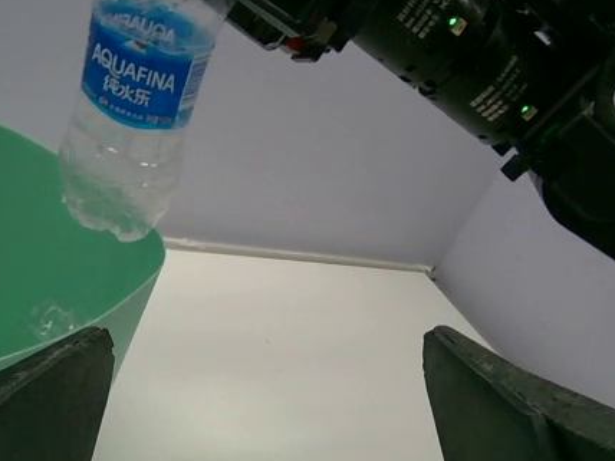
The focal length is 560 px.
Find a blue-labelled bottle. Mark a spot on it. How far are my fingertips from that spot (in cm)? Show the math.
Where the fingertips would meet: at (267, 335), depth ~ 14.9 cm
Blue-labelled bottle: at (160, 10), depth ~ 23.6 cm
Ahead = object depth - fingertip depth = 23.6 - 14.9 = 8.7 cm
Right of the fingertips ~ -4.9 cm
Down from the fingertips ~ -12.7 cm
Distance = sqrt(ahead**2 + right**2 + down**2) = sqrt(8.7**2 + (-4.9)**2 + (-12.7)**2) = 16.2 cm
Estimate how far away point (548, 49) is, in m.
0.27
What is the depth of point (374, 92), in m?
0.86
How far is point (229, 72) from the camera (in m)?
0.74
